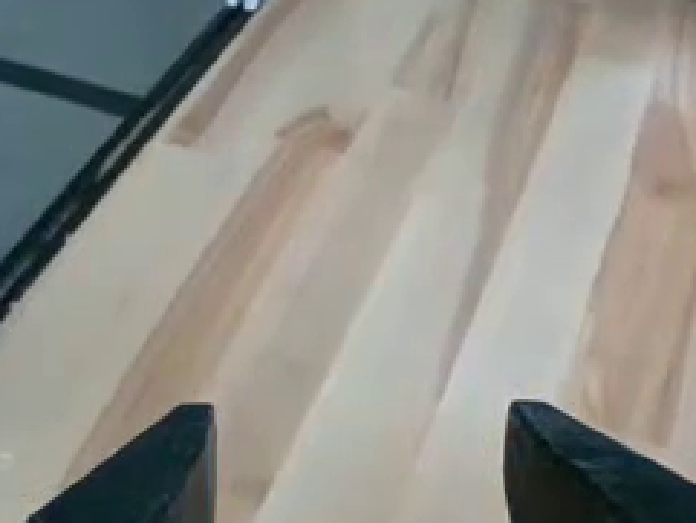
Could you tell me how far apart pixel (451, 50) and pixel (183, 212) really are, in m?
roughly 0.193 m

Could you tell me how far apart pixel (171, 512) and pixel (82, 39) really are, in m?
roughly 2.107 m

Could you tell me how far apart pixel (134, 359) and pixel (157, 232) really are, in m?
roughly 0.074 m

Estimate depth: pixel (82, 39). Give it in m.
roughly 2.040 m

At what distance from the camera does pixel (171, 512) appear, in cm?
roughly 7.5 cm

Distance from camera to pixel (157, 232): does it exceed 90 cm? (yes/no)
no

